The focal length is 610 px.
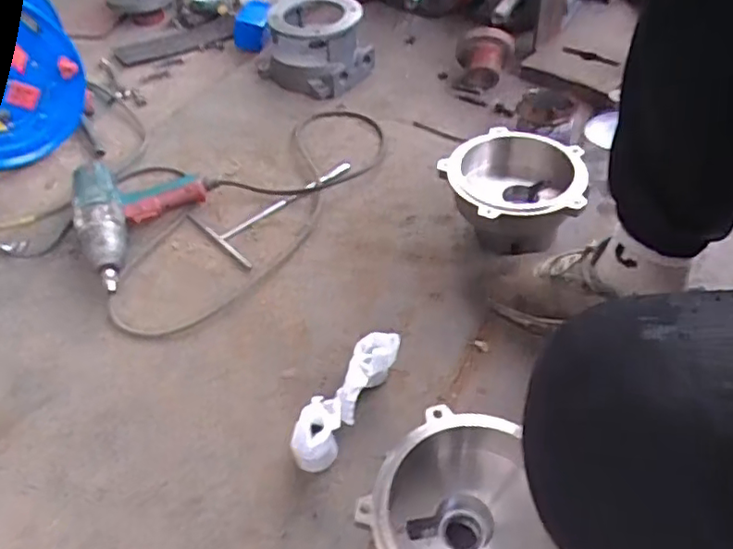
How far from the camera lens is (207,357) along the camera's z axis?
0.839m

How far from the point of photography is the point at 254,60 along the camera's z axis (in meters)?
1.392

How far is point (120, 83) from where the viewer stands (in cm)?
135.7

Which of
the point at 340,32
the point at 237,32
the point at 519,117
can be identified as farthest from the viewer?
the point at 237,32

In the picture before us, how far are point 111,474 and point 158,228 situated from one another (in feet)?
1.408

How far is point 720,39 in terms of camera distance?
17.34 inches

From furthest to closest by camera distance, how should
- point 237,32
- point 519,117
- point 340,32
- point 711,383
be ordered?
1. point 237,32
2. point 340,32
3. point 519,117
4. point 711,383

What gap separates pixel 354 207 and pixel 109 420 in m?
0.496

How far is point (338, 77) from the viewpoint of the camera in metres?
1.270

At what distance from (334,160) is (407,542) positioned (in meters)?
0.740

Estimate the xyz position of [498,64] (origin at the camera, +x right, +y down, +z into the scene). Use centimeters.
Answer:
(27.8, -44.5, 129.3)

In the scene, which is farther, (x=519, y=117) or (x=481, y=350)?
(x=519, y=117)

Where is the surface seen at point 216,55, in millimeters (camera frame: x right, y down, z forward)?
(-359, -522, 1461)

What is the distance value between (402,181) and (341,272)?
0.242m

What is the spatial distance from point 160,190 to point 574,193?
0.681m

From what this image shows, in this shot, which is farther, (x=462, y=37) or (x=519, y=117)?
(x=462, y=37)

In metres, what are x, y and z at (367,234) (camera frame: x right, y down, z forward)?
(0.002, -0.065, 0.983)

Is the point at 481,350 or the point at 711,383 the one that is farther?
the point at 481,350

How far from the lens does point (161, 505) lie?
0.705m

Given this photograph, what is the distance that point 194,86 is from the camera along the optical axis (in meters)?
1.339

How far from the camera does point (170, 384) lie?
80.8 centimetres

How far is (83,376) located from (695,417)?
2.565ft

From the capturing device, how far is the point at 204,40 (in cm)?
151.6
